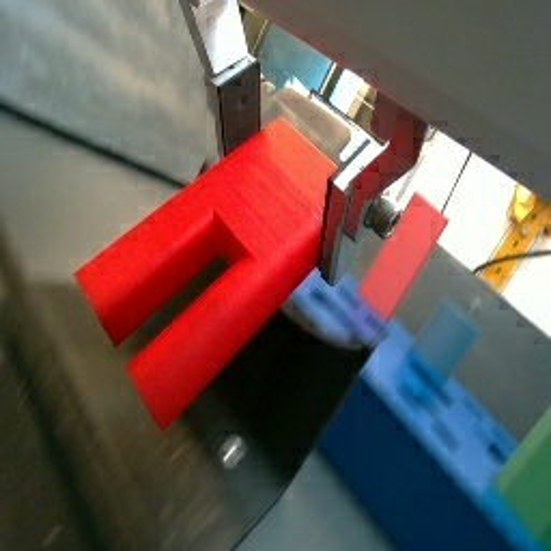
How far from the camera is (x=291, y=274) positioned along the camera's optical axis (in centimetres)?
12.2

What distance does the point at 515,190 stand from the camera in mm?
527

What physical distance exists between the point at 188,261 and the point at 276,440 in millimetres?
80

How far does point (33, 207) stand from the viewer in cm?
19.7

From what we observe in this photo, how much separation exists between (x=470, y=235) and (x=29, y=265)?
656mm

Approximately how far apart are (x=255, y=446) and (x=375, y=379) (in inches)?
3.12

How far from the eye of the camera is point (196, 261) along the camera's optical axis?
129mm

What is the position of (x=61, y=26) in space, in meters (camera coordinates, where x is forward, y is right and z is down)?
(0.298, -0.186, -0.167)

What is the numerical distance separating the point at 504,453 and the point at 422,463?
15.6 centimetres

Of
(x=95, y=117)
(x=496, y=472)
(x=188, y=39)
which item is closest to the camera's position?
(x=496, y=472)

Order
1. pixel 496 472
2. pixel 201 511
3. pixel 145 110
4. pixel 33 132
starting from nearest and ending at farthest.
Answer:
pixel 201 511 → pixel 496 472 → pixel 33 132 → pixel 145 110

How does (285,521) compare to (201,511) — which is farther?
(285,521)

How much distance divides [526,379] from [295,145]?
491mm

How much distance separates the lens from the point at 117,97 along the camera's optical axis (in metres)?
0.341

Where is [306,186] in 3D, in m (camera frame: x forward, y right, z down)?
(0.134, 0.015, -0.027)

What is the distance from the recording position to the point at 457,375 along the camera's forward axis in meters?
0.492

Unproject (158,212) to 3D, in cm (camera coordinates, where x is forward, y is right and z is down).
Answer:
(12.8, -4.2, -1.8)

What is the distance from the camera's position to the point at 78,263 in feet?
0.615

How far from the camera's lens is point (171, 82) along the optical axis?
1.360ft

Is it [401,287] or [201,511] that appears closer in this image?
[201,511]

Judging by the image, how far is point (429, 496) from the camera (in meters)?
0.180

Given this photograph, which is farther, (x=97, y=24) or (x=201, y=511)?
(x=97, y=24)

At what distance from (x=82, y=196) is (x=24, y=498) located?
186mm
